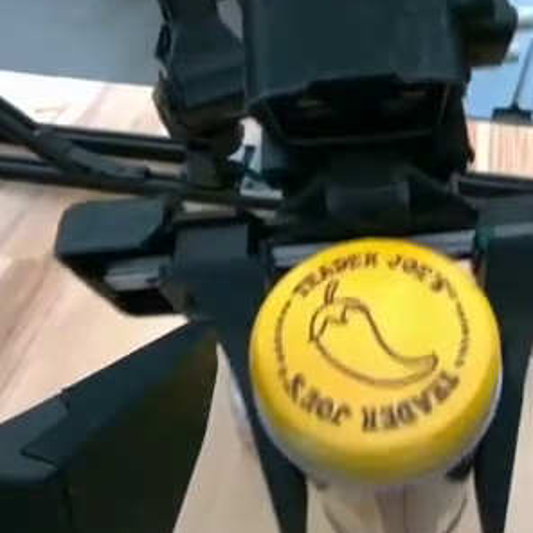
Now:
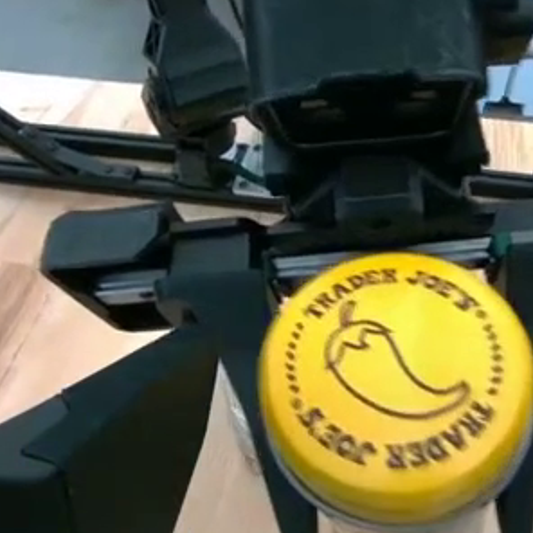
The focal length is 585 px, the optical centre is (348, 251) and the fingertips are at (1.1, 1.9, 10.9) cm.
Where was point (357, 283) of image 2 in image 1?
[341, 265]
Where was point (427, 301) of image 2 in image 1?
[404, 282]
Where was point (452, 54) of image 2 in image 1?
[430, 58]
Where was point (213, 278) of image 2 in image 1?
[213, 264]
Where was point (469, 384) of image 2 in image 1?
[438, 355]
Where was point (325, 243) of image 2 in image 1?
[318, 233]
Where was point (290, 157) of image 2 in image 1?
[286, 152]
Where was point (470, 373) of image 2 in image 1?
[440, 346]
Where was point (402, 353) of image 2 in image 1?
[378, 327]
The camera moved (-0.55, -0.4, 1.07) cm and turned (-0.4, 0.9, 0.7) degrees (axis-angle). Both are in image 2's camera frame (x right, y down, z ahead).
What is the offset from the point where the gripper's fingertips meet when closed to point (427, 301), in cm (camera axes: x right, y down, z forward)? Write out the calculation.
In image 1: (404, 282)
Lens distortion: small
With the camera's turn undone = (404, 282) rotated by (0.4, -0.9, -0.7) degrees = (395, 277)
Shift in x = 395 − 427 = -32 px
Pixels from centre = 395 − 348 = 47 px
Depth = (focal length × move right − pixels from centre × move ahead) / shift = (585 × (-0.55) − 47 × 1.07) / (-32) = (-321.75 − 50.29) / (-32) = -372.04 / (-32) = 11.6 cm
Right of the camera = (x − centre x) × depth / focal length = (427 − 348) × 11.6 / 585 = 1.6 cm
Down from the camera = (y − centre y) × depth / focal length = (301 − 251) × 11.6 / 585 = 1.0 cm
From the fingertips = (right, down, depth) − fingertips = (1.6, 1.0, 11.6) − (1.1, 1.9, 10.9) = (0.5, -0.9, 0.7) cm
If I closed now, would that point be between the fingertips? maybe
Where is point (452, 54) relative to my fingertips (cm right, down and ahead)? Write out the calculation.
In image 1: (430, 58)
Lens distortion: small
With the camera's turn undone = (430, 58) rotated by (0.4, -0.9, -0.7) degrees = (418, 53)
Shift in x = 418 − 452 = -34 px
Pixels from centre = 418 − 348 = 70 px
Depth = (focal length × move right − pixels from centre × move ahead) / shift = (585 × (-0.55) − 70 × 1.07) / (-34) = (-321.75 − 74.9) / (-34) = -396.65 / (-34) = 11.7 cm
Right of the camera = (x − centre x) × depth / focal length = (452 − 348) × 11.7 / 585 = 2.1 cm
Down from the camera = (y − centre y) × depth / focal length = (54 − 251) × 11.7 / 585 = -3.9 cm
From the fingertips = (right, down, depth) − fingertips = (2.1, -3.9, 11.7) − (1.1, 1.9, 10.9) = (1.0, -5.8, 0.8) cm
If I closed now, would that point be between the fingertips? no
